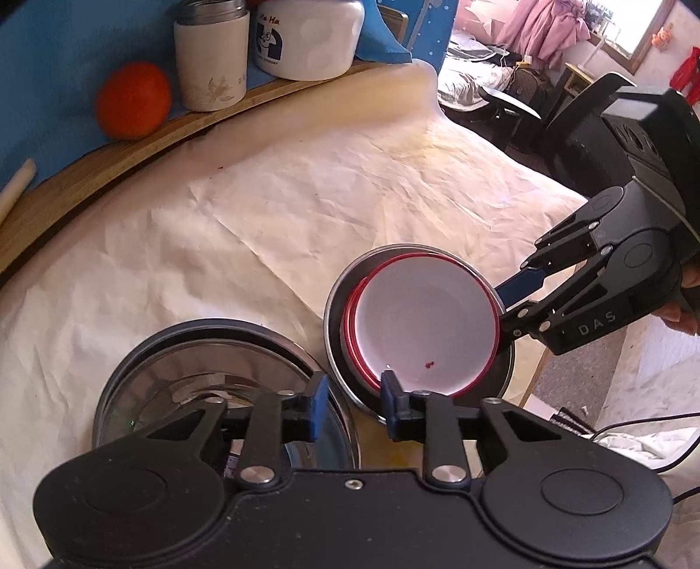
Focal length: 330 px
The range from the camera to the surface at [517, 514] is 4.4 centimetres.
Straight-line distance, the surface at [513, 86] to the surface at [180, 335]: 228.5 centimetres.
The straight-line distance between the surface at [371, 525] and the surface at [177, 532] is 3.4 centimetres.
